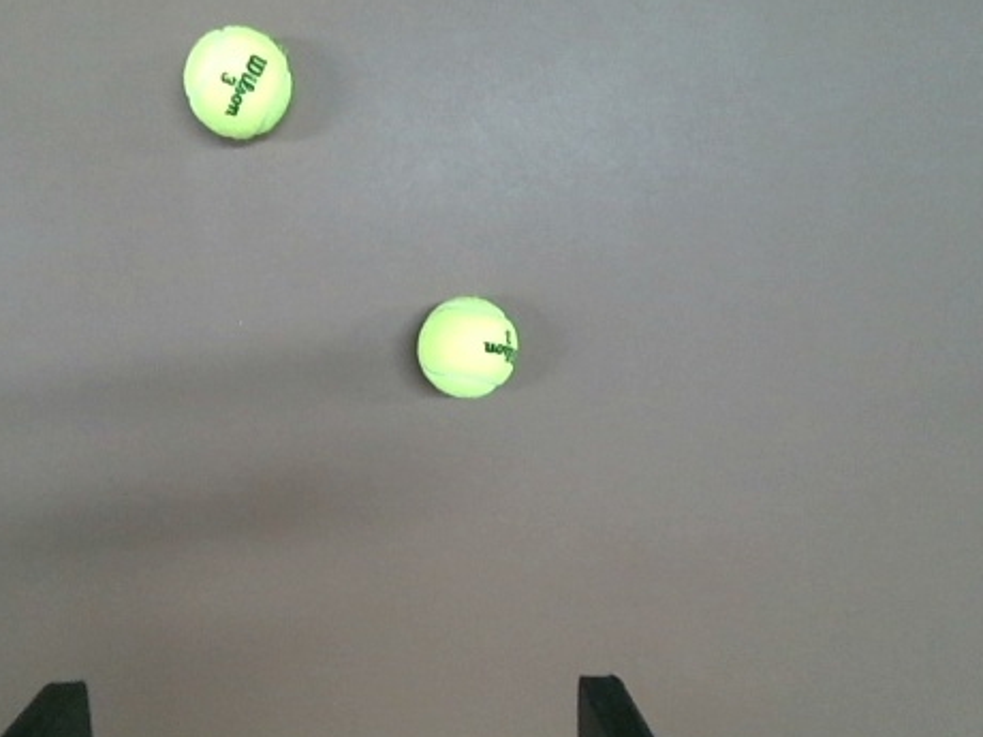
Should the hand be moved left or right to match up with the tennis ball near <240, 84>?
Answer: The tennis ball near <240, 84> is positioned to the gripper's left.
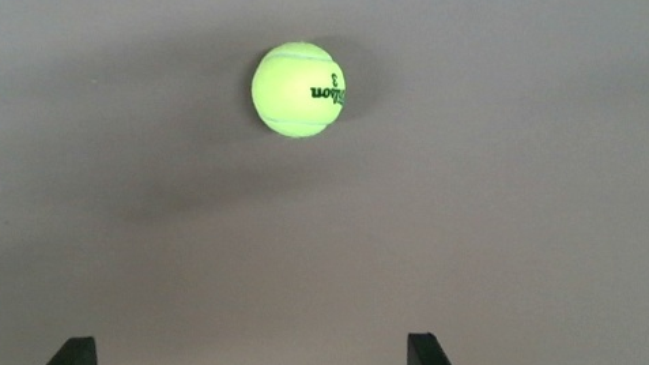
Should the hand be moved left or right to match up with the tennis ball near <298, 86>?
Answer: The tennis ball near <298, 86> is positioned to the gripper's right.
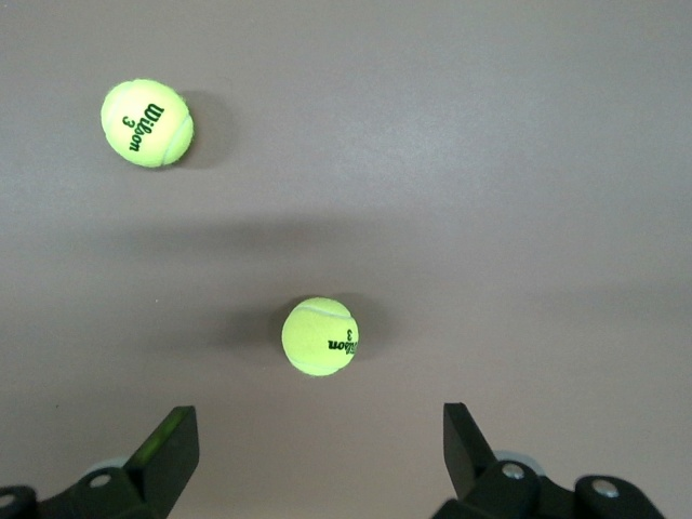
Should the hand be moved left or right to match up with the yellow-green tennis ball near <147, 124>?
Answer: The yellow-green tennis ball near <147, 124> is positioned to the gripper's left.
